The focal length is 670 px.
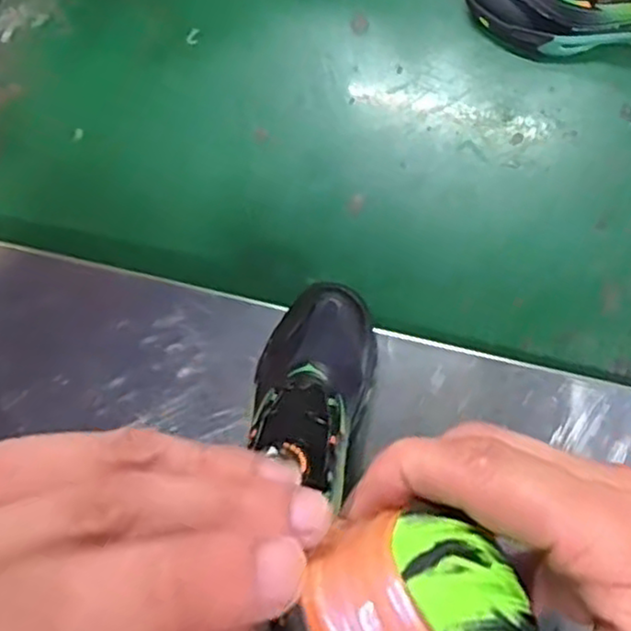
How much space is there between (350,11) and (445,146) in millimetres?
183

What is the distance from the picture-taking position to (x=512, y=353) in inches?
24.29

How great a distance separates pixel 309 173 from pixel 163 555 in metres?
0.58

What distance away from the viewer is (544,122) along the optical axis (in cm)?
62.2

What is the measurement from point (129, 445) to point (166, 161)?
22.71 inches

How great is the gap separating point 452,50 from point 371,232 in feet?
0.68

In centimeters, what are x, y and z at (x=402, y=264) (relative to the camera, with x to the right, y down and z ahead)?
(8.9, -5.4, 65.8)

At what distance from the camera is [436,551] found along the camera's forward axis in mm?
168

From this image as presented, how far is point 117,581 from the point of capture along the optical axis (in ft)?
0.43

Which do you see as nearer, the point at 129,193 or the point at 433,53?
the point at 433,53

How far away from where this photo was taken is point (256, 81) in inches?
27.43

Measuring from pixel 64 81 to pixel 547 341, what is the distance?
0.57 meters

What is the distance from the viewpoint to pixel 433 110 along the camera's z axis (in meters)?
0.65

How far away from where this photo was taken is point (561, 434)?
569 mm

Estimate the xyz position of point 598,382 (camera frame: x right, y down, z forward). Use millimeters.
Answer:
(247, 57, 569)

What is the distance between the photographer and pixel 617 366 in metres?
0.59

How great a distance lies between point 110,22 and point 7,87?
5.06 inches

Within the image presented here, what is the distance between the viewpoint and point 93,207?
73.0cm

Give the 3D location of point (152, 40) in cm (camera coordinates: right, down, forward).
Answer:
(-16.7, -29.5, 72.2)
